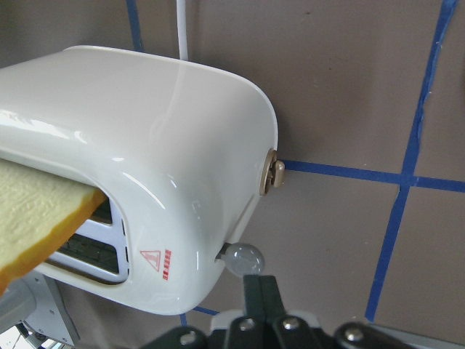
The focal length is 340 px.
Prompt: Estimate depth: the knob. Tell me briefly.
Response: 19.2cm from the camera.

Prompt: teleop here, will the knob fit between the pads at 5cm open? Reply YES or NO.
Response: YES.

